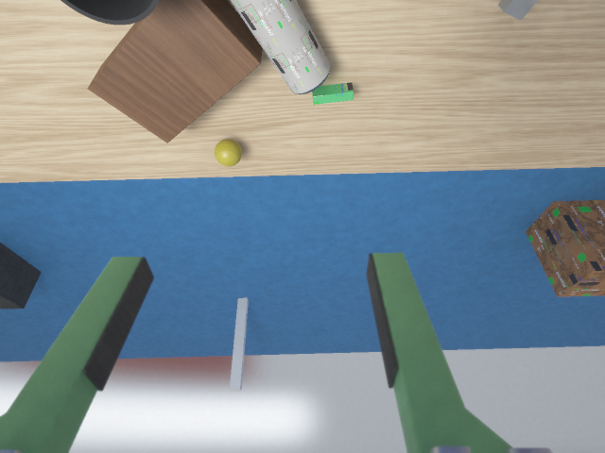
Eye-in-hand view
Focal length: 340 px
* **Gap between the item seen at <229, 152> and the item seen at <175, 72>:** 0.057 metres
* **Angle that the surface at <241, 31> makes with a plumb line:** 0°
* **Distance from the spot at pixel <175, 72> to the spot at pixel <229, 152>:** 0.134 metres
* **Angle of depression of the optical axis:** 35°
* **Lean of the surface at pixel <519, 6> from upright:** 90°
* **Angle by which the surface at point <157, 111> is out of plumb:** 90°
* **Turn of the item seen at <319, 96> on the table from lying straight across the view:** 7°
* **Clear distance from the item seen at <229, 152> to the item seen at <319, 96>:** 0.126 metres
